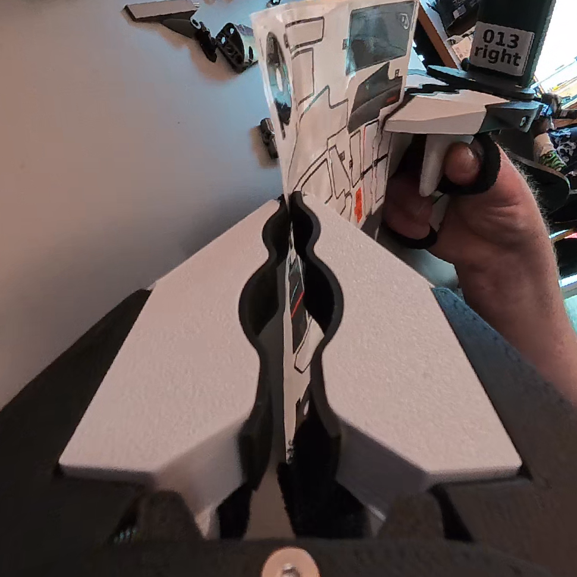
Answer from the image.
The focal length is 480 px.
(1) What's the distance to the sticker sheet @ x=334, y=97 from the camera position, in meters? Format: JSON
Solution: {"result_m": 0.161}
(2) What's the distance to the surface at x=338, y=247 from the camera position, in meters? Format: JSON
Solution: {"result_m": 0.107}
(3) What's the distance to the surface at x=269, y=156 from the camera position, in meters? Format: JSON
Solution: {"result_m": 0.276}
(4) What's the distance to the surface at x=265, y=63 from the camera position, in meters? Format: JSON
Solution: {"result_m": 0.111}
